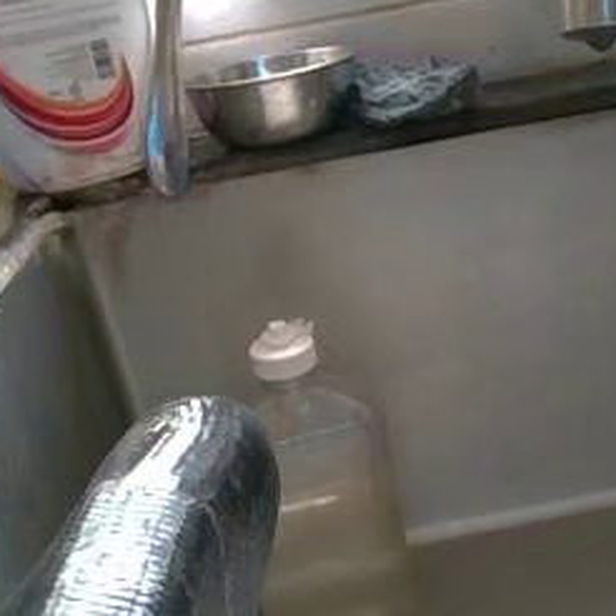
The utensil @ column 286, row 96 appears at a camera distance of 46.9 centimeters.
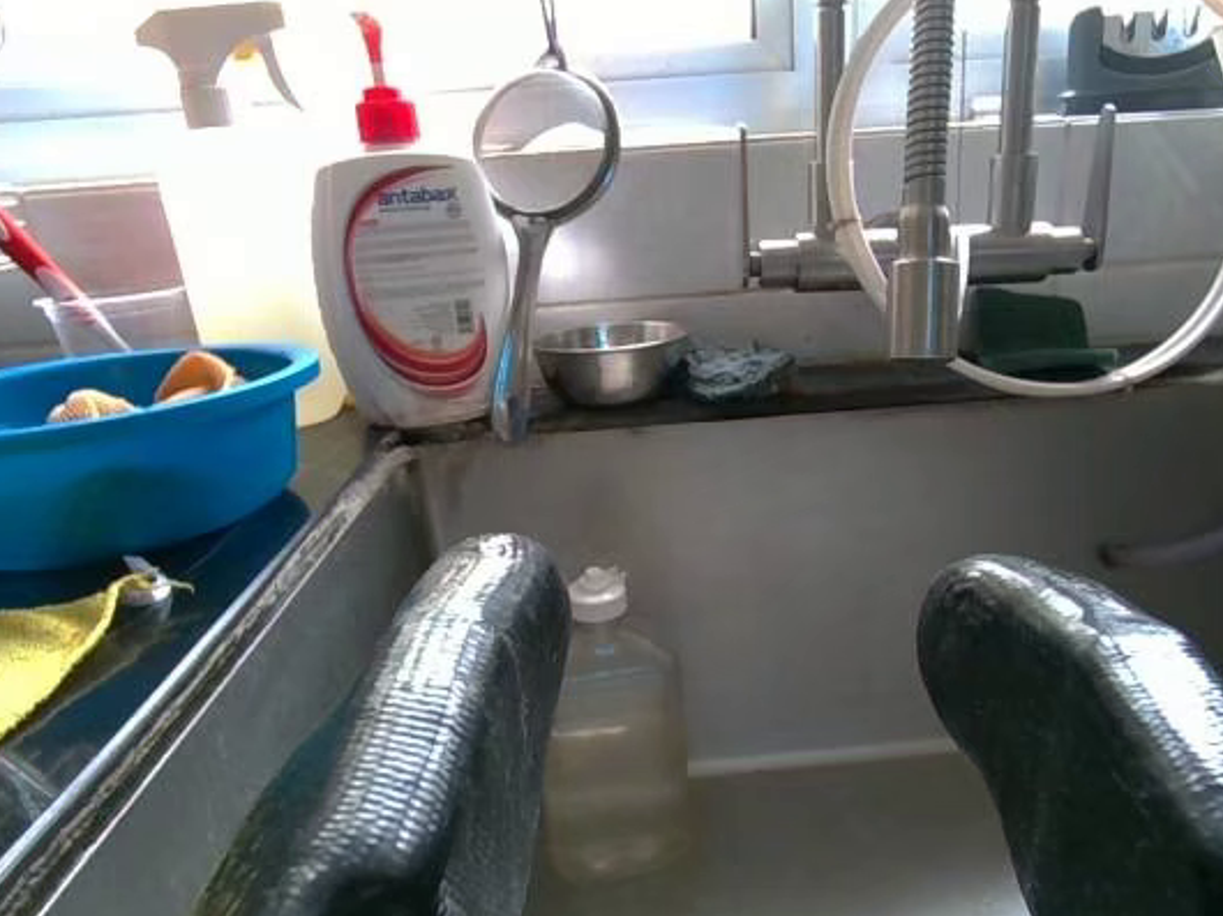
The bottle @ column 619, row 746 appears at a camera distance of 48.6 centimeters.
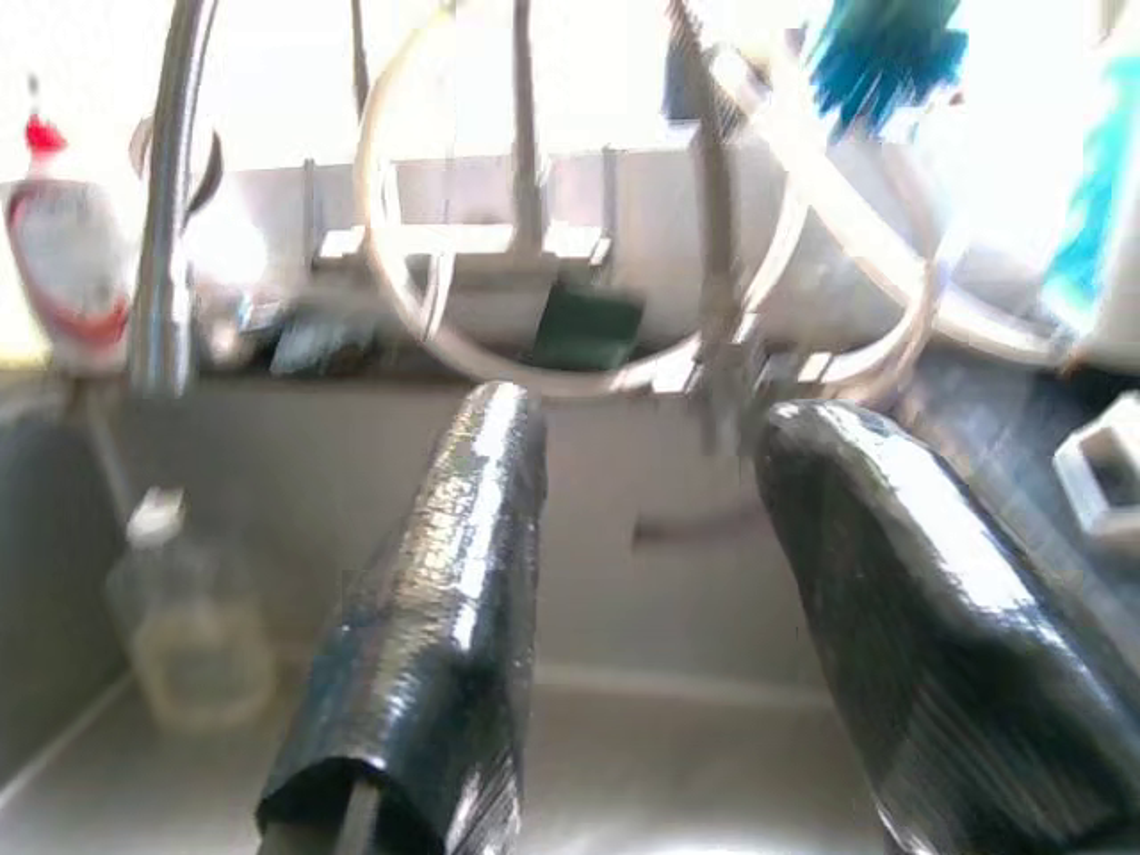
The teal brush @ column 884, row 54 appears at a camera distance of 25.4 centimeters.
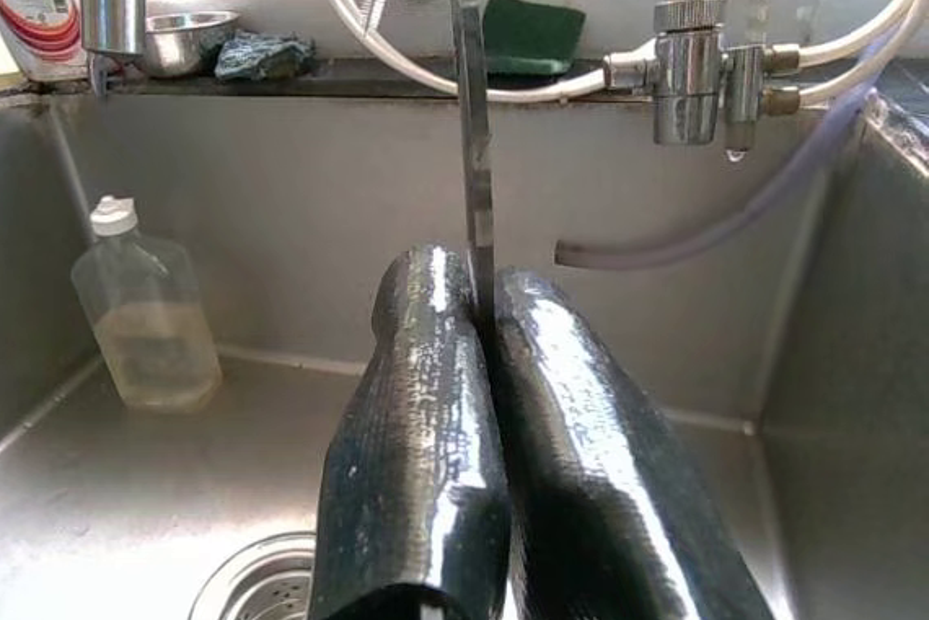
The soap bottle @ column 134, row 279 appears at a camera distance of 47.0 centimeters.
